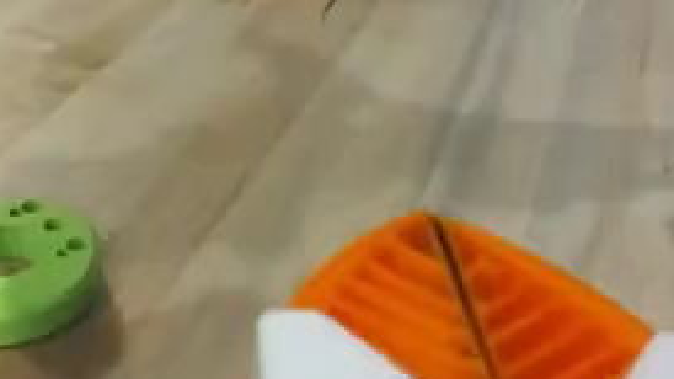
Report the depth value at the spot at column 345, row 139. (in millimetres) 540
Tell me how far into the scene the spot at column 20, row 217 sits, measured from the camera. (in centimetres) 41.3
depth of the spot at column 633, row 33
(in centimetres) 70.3
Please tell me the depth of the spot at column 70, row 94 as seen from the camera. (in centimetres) 54.7
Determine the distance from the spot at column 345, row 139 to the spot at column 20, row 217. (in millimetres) 205
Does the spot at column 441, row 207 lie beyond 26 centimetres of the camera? yes
